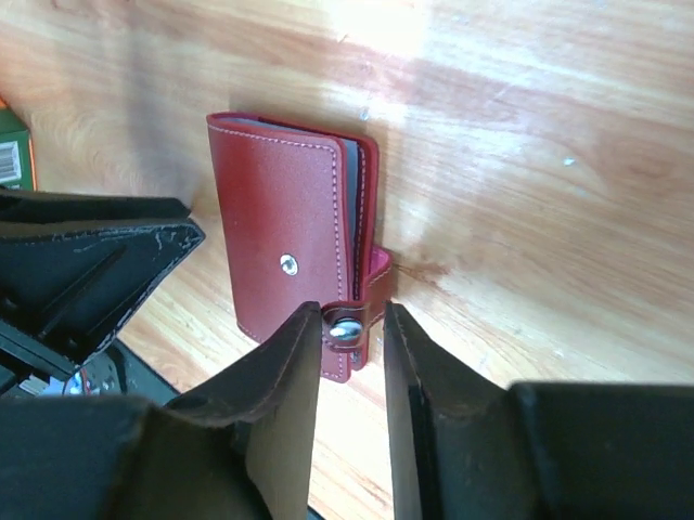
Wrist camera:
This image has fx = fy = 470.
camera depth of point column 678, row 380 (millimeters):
129
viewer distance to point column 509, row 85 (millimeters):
127
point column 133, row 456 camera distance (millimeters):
34
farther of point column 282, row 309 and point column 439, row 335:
point column 282, row 309
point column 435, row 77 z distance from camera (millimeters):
139
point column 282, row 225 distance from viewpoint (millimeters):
181
